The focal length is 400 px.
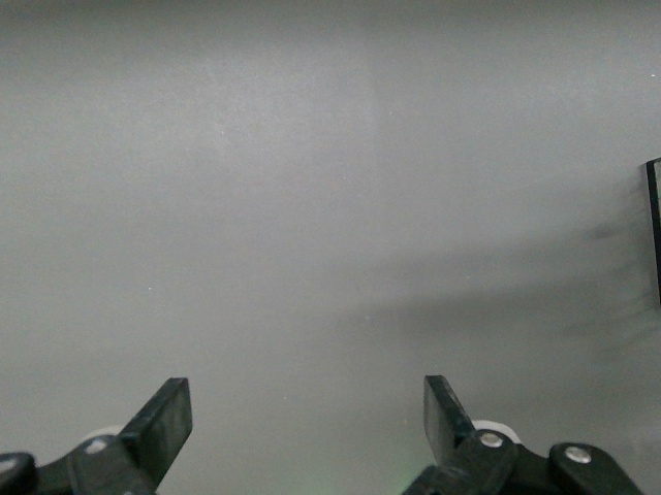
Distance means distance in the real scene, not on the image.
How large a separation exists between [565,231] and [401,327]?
272mm

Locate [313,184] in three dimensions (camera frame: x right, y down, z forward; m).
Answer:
(-0.028, -0.095, 0.560)

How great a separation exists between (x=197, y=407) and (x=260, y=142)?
1.381 feet

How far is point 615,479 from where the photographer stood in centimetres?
8.8

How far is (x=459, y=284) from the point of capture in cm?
58.4

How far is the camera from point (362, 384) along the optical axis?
61.7 centimetres

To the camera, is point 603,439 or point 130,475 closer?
point 130,475

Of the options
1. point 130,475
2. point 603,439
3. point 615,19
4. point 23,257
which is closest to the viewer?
point 130,475

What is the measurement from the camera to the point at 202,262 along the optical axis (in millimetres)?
583

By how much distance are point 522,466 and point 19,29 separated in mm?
720

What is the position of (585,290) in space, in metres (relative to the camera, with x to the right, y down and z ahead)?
(0.369, 0.056, 0.583)

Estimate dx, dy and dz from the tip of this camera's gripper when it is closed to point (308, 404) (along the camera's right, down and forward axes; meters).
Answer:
(-0.029, 0.177, 0.461)

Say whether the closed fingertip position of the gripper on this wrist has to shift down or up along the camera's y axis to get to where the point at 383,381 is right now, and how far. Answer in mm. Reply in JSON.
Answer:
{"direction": "down", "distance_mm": 137}

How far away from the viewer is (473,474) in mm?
89

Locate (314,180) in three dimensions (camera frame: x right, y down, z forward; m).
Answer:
(-0.027, -0.099, 0.559)

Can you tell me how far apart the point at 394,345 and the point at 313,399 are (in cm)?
15.3

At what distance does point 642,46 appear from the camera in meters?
0.519

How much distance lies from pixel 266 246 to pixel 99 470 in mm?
488

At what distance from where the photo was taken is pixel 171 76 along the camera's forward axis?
1.756 ft

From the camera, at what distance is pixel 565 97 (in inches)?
20.95

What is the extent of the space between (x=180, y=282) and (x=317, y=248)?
210 mm

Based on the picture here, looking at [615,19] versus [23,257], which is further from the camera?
[23,257]

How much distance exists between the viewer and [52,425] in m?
0.639

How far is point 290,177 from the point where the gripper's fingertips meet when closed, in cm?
43.1

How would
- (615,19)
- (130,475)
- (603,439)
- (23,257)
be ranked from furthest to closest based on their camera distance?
(603,439) → (23,257) → (615,19) → (130,475)

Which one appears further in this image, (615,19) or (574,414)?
(574,414)

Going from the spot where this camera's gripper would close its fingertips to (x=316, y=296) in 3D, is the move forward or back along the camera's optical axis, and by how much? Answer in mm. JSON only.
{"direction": "forward", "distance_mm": 427}
